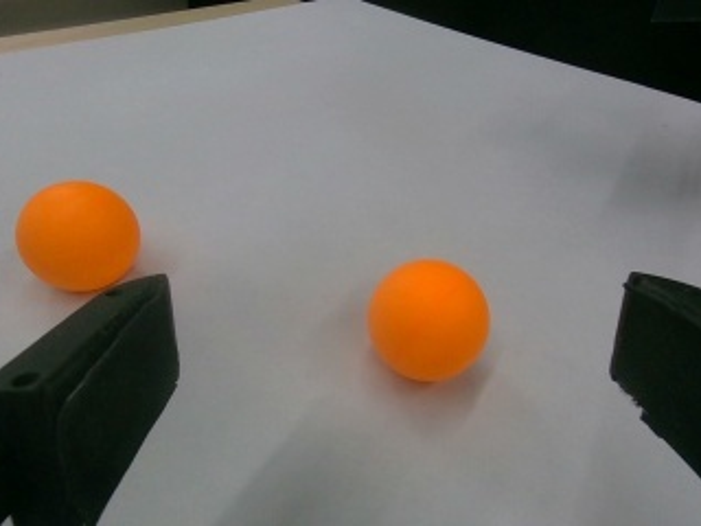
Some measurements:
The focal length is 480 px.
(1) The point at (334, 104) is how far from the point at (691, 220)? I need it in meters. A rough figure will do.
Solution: Best guess: 0.23 meters.
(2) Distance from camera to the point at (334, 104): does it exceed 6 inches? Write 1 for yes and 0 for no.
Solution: 1
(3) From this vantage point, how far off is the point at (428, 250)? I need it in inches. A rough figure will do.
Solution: The depth is 9 inches.
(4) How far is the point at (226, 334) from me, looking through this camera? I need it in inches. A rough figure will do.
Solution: Around 7 inches.
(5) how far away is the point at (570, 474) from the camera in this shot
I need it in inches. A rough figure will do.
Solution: Maybe 6 inches.
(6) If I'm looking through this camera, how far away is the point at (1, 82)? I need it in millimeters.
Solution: Somewhere near 294 millimeters.
